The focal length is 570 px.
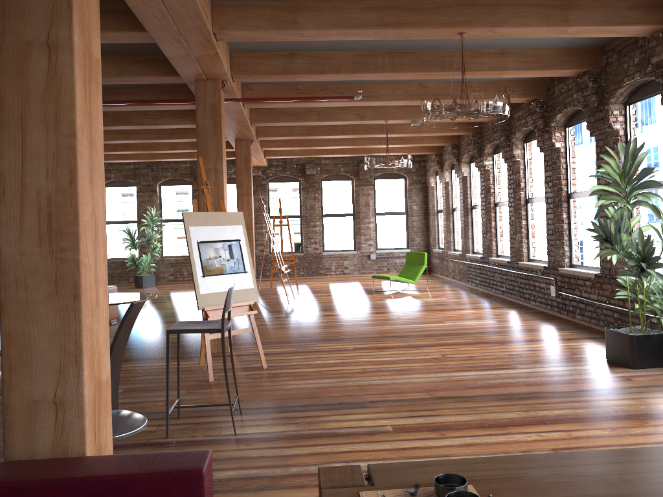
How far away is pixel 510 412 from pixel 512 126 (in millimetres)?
6423

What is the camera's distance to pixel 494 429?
3.79m

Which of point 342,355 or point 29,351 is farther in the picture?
point 342,355

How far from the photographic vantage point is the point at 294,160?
51.6ft

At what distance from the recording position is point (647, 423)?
3.80 meters

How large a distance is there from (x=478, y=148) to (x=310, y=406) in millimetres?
7942

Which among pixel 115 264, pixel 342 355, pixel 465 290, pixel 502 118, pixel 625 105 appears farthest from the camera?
pixel 115 264

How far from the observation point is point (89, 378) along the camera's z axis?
6.91ft

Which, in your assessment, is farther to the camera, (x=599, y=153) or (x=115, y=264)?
(x=115, y=264)

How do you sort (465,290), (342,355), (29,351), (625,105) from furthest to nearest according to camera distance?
(465,290) > (625,105) > (342,355) > (29,351)

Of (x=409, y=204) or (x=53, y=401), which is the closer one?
(x=53, y=401)

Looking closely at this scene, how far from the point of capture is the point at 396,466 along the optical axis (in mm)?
1942

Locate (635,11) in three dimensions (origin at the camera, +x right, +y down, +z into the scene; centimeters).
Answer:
(280, -193, 528)

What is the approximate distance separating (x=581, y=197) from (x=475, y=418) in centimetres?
474

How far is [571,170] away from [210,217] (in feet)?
17.0

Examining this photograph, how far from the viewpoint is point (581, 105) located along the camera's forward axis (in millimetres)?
7268

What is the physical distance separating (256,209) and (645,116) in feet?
35.7

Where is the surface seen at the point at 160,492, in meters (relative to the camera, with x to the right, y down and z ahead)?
(-0.55, 0.87, 1.85)

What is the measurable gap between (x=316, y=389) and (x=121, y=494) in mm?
3121

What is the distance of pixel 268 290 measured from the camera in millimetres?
12831

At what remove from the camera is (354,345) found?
6.59 m

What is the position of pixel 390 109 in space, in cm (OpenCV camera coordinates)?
(98, -189, 957)

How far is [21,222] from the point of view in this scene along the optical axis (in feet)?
6.75
